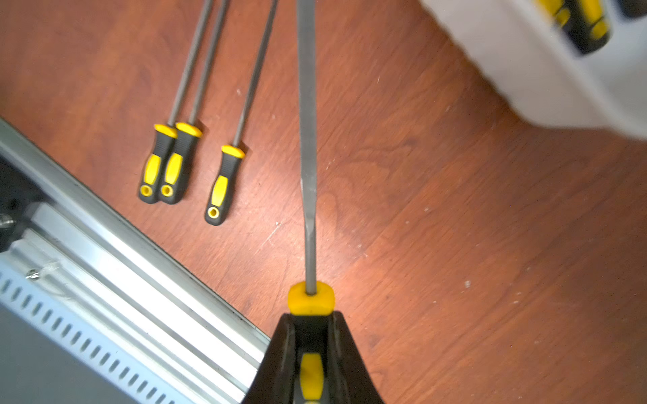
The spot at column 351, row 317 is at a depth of 8 in.
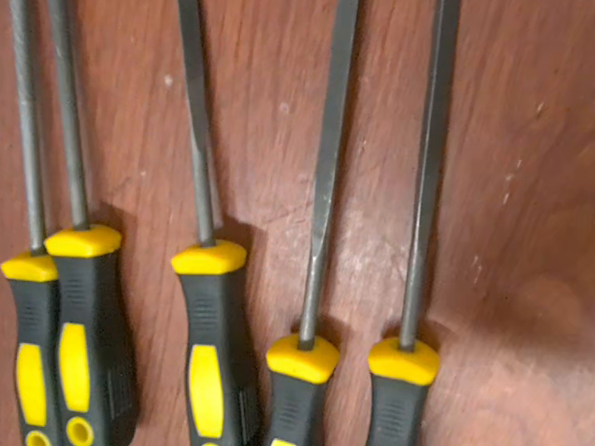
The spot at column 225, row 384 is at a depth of 6 in.
